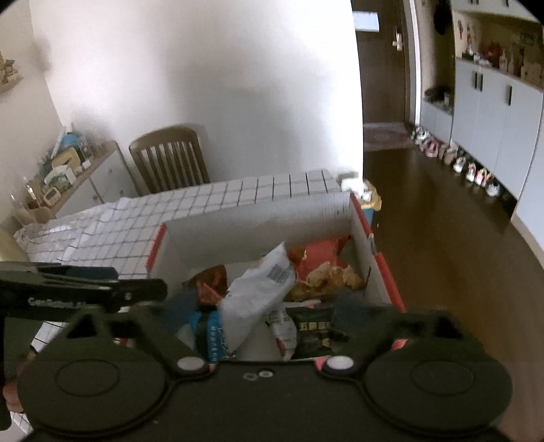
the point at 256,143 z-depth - 122.9 cm
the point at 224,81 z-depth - 100.5 cm
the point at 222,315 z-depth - 27.1 cm
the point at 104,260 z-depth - 50.0 cm
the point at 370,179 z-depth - 188.0 cm
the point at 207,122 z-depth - 115.0 cm
